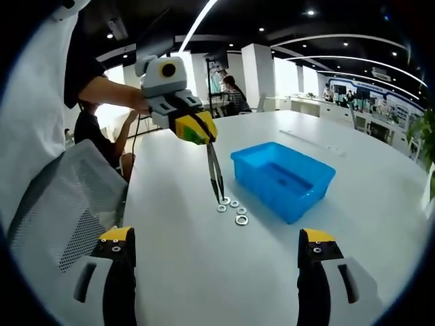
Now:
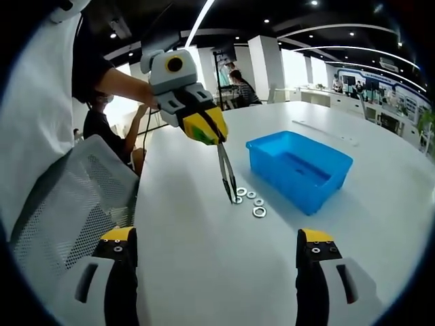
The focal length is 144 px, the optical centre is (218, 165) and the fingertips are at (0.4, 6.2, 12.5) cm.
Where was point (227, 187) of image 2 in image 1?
[215, 186]
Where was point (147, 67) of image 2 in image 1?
[142, 70]
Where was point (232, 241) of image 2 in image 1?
[216, 247]
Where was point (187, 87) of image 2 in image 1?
[177, 92]
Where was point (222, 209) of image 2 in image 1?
[207, 216]
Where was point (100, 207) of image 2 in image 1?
[90, 211]
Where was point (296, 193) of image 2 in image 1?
[278, 203]
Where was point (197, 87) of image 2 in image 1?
[186, 93]
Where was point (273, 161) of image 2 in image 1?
[257, 172]
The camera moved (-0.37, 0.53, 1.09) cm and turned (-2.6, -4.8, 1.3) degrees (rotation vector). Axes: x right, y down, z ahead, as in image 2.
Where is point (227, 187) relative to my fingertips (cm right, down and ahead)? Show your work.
In image 1: (215, 186)
Lens distortion: small
Corrected for the turn = (215, 186) rotated by (2.6, 4.8, -1.3) degrees = (227, 179)
Shift in y = 179 − 187 = -8 px, too small to triangulate
Depth ≈ 19.1 cm
Right of the camera = (x − centre x) × depth / focal length = (227 − 218) × 19.1 / 144 = 1.2 cm
Down from the camera = (y − centre y) × depth / focal length = (187 − 165) × 19.1 / 144 = 2.9 cm
Offset = (right, down, depth) − fingertips = (1.2, 2.9, 19.1) − (0.4, 6.2, 12.5) = (0.8, -3.3, 6.6) cm
Would closing now pinch that exact spot? no
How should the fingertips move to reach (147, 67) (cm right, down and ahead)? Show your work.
In image 1: (142, 70)
Lens distortion: too large to triangulate
Depth ≈ 16.2 cm
Right of the camera ≈ -10.9 cm
Down from the camera ≈ -15.1 cm
Offset = (right, down, depth) − fingertips = (-10.9, -15.1, 16.2) − (0.4, 6.2, 12.5) = (-11.3, -21.3, 3.7) cm
Would closing now pinch that exact spot? no
